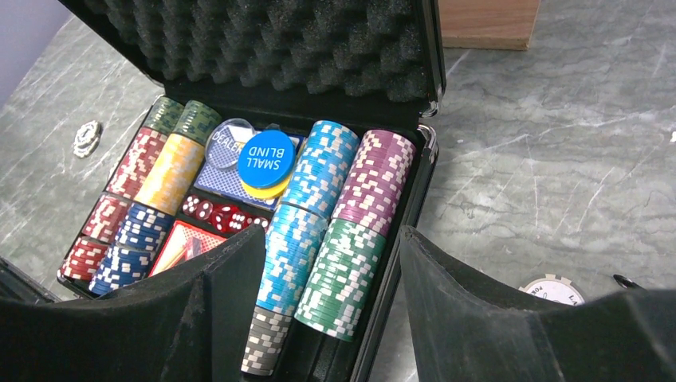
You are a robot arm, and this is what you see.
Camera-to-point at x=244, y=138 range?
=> Close to 0.299 metres.
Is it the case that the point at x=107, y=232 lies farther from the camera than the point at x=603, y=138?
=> yes
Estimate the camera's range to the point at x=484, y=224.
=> Somewhere near 0.236 metres.
